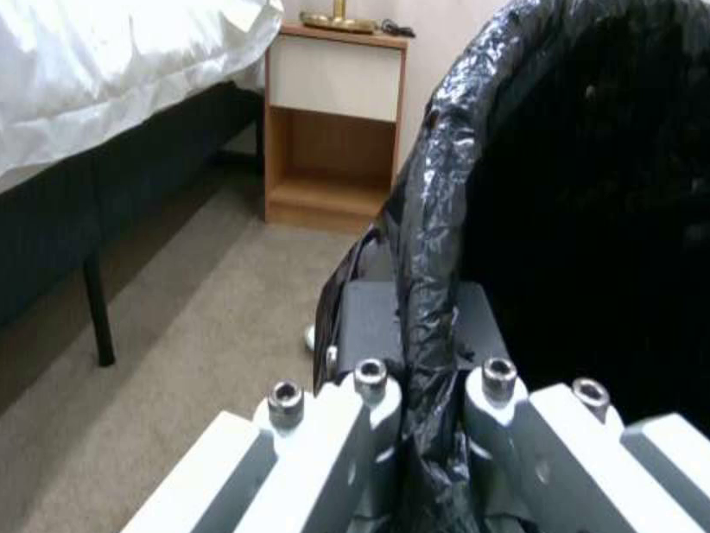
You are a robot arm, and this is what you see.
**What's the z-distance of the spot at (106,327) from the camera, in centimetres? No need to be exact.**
78 centimetres.

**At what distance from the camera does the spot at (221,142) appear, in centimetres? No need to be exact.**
117 centimetres.

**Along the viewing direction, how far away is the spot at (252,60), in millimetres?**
1082 millimetres.

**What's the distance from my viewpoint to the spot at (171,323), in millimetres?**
906 millimetres.

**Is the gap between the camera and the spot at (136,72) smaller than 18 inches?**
No.

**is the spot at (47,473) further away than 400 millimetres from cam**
Yes.

